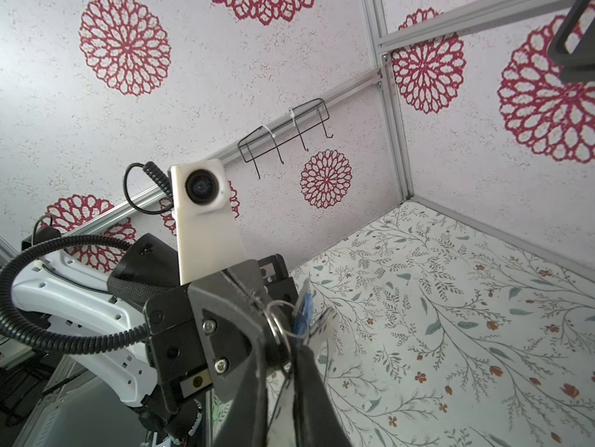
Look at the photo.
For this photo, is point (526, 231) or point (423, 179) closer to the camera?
Point (526, 231).

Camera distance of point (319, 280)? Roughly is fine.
684 millimeters.

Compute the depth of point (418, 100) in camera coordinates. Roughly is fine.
651 millimeters.

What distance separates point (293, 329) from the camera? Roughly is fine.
104 millimeters.

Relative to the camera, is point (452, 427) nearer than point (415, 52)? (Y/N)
Y.

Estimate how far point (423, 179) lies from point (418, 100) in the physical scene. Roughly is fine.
218 millimeters.

